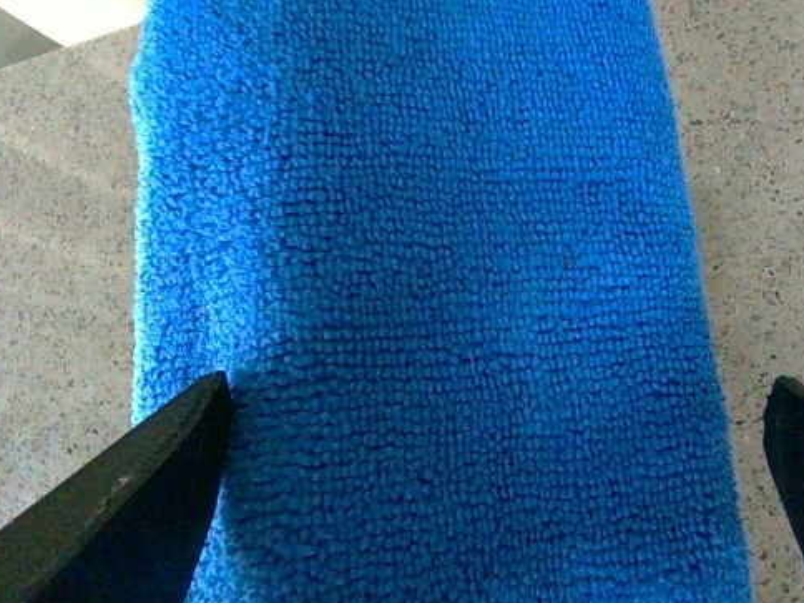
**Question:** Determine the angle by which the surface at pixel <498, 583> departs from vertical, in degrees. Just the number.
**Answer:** 59

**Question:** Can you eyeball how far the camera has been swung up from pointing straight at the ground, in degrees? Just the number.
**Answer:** 27

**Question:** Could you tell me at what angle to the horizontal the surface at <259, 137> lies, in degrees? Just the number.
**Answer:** 9

